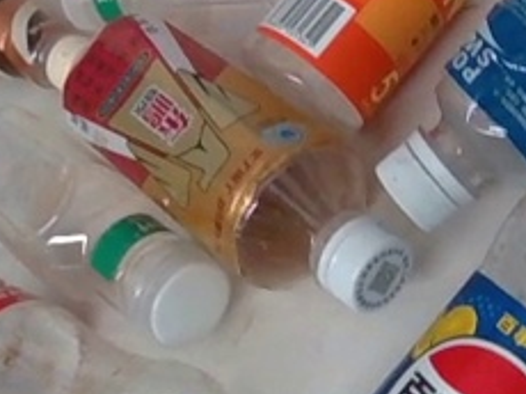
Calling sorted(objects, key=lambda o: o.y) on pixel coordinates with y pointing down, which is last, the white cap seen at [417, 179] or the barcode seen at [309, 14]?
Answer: The white cap
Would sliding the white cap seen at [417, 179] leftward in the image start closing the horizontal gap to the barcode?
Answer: Yes
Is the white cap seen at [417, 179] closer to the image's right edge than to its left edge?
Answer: Yes
